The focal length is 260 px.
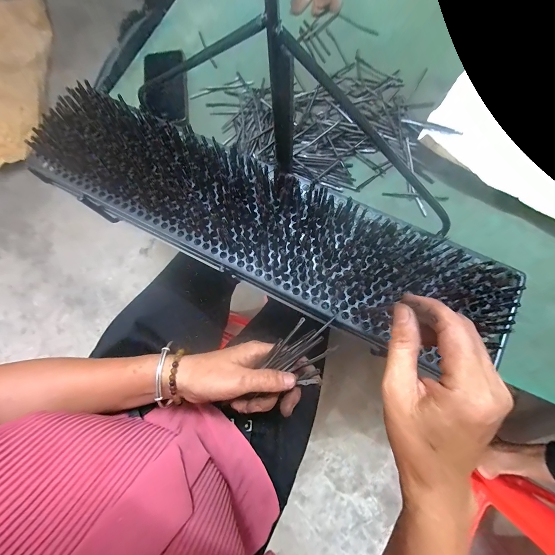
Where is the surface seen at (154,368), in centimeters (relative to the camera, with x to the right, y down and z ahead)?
(-12.3, 9.1, 25.5)

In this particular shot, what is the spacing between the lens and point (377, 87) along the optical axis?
451 millimetres

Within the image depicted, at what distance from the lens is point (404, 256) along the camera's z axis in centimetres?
28.7

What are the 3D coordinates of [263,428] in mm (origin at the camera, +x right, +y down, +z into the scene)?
(-18, 204, 347)

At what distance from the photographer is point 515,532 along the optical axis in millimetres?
784

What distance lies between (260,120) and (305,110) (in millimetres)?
81

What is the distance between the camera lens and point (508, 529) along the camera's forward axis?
2.594ft

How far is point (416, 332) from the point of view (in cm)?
18.1

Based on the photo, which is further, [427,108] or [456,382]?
[427,108]

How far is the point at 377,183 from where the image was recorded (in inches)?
16.14

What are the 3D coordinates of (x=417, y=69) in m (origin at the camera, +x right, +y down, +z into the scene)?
(0.253, -0.377, 0.464)

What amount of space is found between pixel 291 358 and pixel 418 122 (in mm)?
433

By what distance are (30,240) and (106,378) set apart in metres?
1.31

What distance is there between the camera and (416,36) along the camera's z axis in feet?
1.63

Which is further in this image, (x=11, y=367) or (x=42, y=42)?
(x=42, y=42)

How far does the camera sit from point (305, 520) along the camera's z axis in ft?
2.73

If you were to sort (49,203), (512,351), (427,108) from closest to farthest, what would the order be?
(512,351) → (427,108) → (49,203)

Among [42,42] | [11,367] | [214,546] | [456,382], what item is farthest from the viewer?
[42,42]

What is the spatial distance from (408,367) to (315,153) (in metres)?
0.36

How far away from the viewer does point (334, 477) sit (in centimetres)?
84.8

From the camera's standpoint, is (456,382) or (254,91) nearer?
(456,382)

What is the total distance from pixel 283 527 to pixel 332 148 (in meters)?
1.11

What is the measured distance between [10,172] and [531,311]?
6.035 feet
